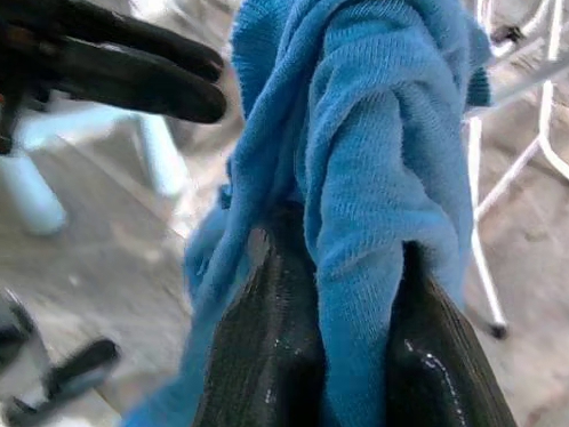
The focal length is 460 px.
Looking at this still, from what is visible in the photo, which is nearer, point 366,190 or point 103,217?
point 366,190

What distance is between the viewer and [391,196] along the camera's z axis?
63 millimetres

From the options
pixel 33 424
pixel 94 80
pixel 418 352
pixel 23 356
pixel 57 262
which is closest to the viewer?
pixel 418 352

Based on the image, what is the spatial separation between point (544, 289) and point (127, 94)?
1006mm

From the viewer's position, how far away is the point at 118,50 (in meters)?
0.205

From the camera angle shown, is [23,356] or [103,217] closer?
[23,356]

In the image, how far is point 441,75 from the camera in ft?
0.244

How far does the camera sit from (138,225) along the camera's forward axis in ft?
3.214

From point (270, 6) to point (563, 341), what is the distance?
1.034 metres

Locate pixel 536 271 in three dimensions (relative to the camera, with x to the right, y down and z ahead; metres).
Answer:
(0.543, 0.124, 0.994)

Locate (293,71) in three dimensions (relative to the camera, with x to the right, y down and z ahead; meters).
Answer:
(0.001, -0.025, 0.082)

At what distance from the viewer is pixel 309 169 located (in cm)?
7.0

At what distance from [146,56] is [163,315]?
74.7cm

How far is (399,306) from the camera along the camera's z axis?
0.209ft

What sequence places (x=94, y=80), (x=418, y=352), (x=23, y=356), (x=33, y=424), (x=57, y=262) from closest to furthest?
(x=418, y=352)
(x=94, y=80)
(x=23, y=356)
(x=33, y=424)
(x=57, y=262)

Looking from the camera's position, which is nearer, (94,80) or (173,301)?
(94,80)

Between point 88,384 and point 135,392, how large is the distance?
78 mm

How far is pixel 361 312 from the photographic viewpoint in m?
0.059

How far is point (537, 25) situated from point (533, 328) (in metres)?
0.579

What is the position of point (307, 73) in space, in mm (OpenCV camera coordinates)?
(4, -25, 82)

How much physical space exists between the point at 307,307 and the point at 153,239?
945 millimetres

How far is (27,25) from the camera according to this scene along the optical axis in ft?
0.632

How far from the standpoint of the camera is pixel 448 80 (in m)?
0.077
